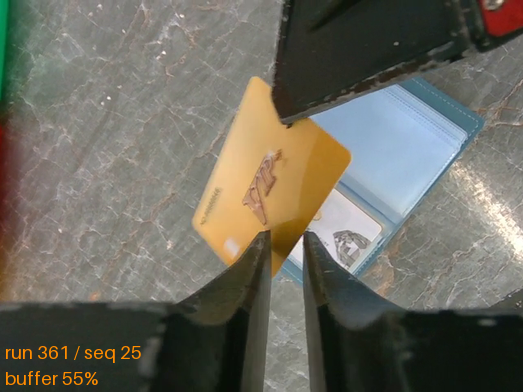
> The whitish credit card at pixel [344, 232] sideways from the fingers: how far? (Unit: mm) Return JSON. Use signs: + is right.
{"right_mm": 37}
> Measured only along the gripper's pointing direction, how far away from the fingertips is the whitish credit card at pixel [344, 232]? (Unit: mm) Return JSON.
{"result_mm": 51}
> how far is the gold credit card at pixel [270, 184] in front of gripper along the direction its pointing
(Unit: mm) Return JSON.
{"result_mm": 13}
